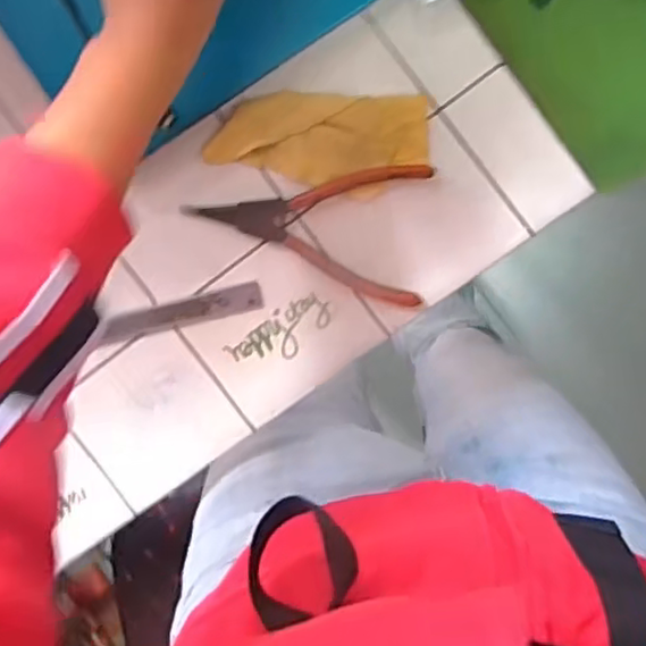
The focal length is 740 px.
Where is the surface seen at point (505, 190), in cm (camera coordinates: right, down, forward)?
(12.2, -9.0, 48.7)

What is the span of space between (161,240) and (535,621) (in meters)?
0.317

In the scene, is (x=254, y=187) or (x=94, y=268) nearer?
(x=94, y=268)

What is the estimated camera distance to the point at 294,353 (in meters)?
0.536

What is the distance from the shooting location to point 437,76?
46.8 cm

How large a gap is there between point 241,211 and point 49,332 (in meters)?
0.244

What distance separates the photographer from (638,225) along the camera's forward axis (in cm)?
119.4

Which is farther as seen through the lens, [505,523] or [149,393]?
[149,393]

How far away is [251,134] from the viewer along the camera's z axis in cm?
48.5

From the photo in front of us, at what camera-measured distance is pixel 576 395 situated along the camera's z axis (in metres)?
1.287

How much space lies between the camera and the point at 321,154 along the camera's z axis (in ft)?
1.598

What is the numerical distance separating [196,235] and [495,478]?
0.266 meters

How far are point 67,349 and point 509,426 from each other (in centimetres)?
39.1

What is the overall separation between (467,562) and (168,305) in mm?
262

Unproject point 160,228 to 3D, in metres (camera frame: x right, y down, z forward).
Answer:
(-0.114, -0.067, 0.510)

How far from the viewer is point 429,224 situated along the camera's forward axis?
501mm

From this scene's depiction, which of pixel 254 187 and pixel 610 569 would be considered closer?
pixel 610 569

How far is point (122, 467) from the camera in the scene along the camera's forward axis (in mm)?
572

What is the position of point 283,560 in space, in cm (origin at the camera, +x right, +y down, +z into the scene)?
(-2.1, 12.1, 42.3)

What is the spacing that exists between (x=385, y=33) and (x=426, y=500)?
285 mm

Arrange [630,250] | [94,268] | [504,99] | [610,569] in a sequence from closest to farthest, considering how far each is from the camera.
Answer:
[94,268]
[610,569]
[504,99]
[630,250]

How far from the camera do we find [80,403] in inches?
21.92

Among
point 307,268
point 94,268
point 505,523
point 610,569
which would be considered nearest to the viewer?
point 94,268
